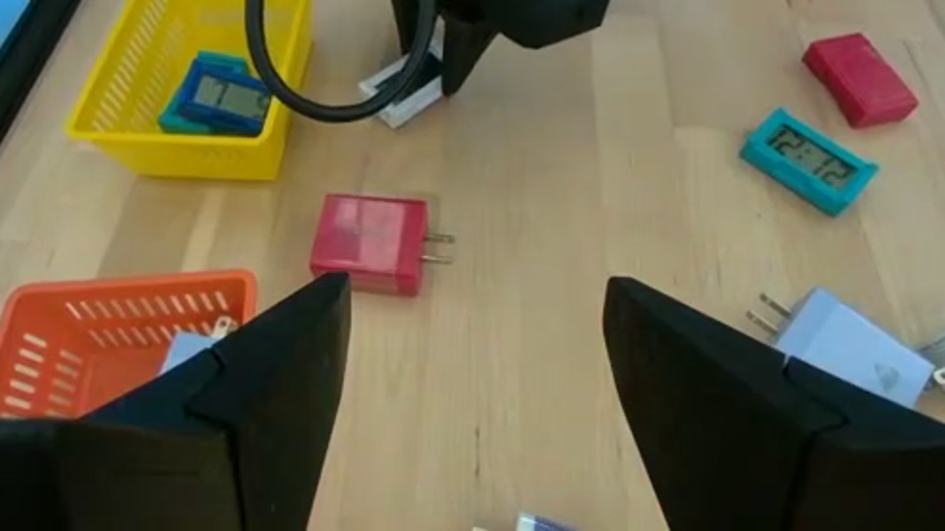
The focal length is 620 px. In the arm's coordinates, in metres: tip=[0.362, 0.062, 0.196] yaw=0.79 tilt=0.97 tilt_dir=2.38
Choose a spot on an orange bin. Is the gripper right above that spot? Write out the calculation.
Orange bin: at (88, 344)
Going straight down, the gripper lands at: (460, 501)
Error right in the image ≈ -0.181 m
Error up in the image ≈ 0.069 m
Image right, in the arm's axes = (cos(yaw), sin(yaw)) = (cos(0.79), sin(0.79)) = (0.704, 0.710)
Image up, in the arm's axes = (-sin(yaw), cos(yaw)) = (-0.710, 0.704)
Move = error right · image right + error up · image up = -0.181 · (0.704, 0.710) + 0.069 · (-0.710, 0.704) = (-0.176, -0.080) m
Goal = tip + move = (0.362, 0.062) + (-0.176, -0.080) = (0.186, -0.018) m
Distance to move = √((-0.176)² + (-0.080)²) = 0.193 m
Lined up (within 0.02 m)? 0.193 ≥ 0.02, so no
